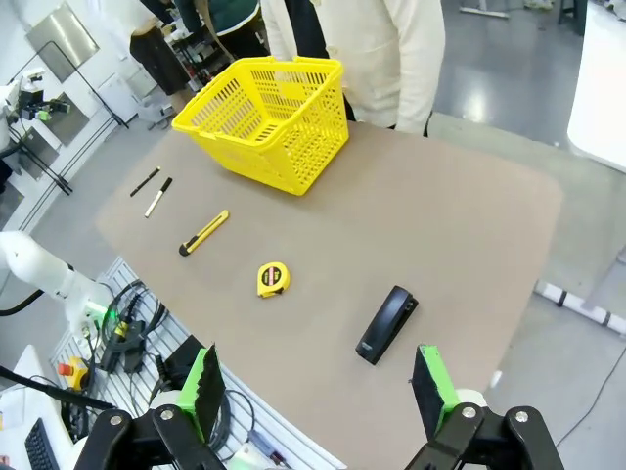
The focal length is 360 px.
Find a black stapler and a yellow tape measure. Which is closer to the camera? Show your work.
Black stapler: at (398, 305), depth ≈ 48.8 cm
Yellow tape measure: at (272, 281), depth ≈ 62.5 cm
Compare the depths: 48.8 < 62.5
Closer to the camera: black stapler
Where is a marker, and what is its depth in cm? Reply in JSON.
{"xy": [168, 181], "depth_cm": 96.0}
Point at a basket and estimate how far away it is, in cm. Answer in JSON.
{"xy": [268, 117], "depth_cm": 91.1}
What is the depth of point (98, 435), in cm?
7.6
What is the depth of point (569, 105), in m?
1.706
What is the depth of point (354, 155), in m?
0.747
